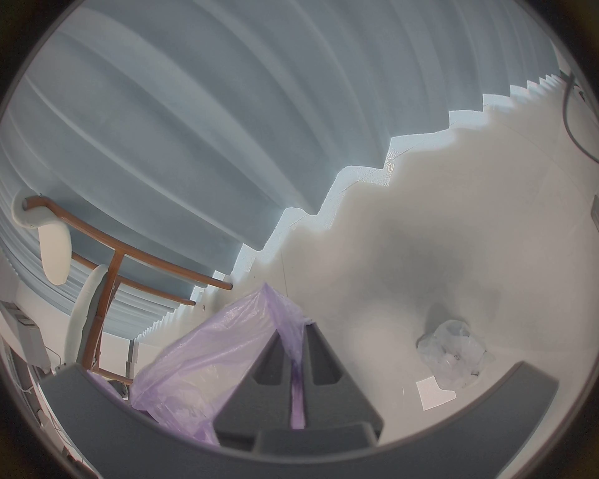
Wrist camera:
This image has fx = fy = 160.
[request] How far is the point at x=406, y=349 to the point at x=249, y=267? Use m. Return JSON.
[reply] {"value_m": 0.473}
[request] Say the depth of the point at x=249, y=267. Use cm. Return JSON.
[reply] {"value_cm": 52.1}
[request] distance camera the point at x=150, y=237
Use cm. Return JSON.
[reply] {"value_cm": 36.4}
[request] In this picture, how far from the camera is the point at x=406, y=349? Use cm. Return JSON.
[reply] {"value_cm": 19.0}
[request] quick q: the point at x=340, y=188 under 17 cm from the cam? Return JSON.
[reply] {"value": false}
